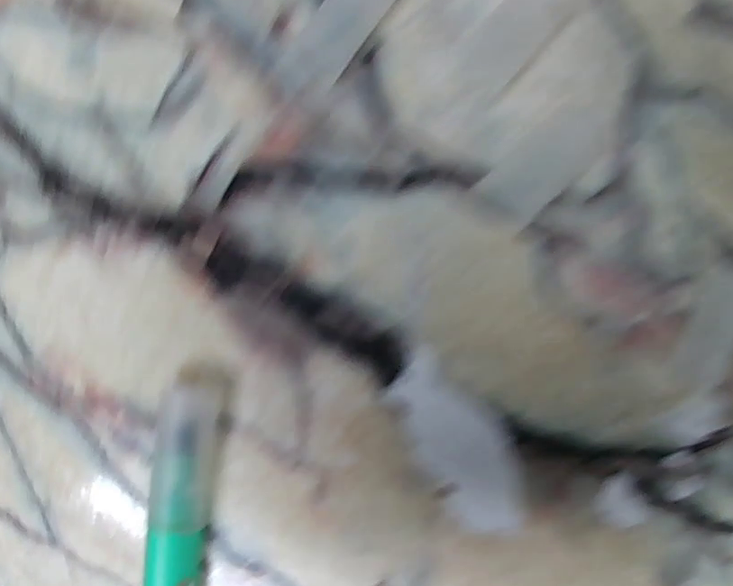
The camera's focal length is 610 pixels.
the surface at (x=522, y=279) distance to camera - 0.146 m
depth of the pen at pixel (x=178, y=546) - 0.135 m
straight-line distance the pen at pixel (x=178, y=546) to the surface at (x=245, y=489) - 0.023 m
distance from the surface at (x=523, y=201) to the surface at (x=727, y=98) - 0.078 m
